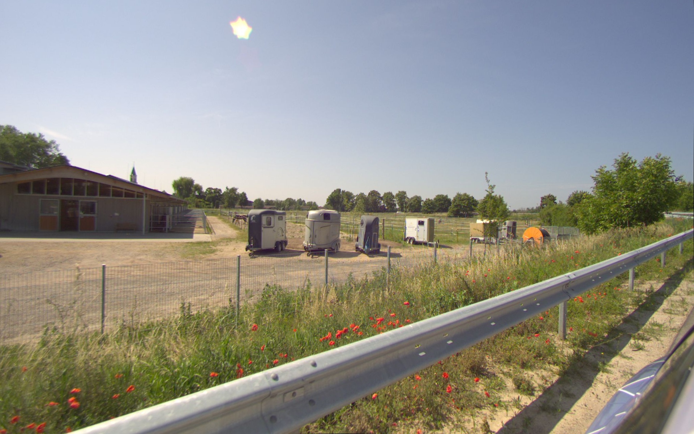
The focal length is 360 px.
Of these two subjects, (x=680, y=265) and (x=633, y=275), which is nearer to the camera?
(x=633, y=275)

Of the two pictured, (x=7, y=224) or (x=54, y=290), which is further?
(x=7, y=224)

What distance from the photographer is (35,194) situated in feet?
117

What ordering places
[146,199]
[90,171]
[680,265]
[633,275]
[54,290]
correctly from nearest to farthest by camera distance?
[633,275] < [680,265] < [54,290] < [90,171] < [146,199]

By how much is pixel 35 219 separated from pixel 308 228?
2471 centimetres

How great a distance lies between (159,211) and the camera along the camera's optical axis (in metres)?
36.7

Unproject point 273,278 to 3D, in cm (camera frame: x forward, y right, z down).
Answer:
(1508, -290, 266)

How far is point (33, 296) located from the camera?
11.1 m

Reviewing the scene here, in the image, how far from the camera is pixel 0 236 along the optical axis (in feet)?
86.7

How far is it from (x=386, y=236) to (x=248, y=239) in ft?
63.2

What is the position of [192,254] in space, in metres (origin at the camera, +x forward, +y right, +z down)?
(21.86, -9.13, 2.42)

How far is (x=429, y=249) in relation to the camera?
3098cm

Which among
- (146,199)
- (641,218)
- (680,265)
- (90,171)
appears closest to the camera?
(680,265)

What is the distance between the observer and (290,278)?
50.5 feet

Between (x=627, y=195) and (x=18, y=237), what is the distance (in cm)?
3938

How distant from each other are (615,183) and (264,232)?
790 inches

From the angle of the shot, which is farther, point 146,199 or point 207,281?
point 146,199

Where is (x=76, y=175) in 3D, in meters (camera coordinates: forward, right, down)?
(28.72, -21.24, -2.91)

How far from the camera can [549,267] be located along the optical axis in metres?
7.61

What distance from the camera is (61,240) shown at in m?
25.6

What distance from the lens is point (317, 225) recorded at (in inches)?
903

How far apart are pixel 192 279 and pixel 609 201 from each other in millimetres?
20929

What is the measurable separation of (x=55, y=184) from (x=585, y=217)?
144ft
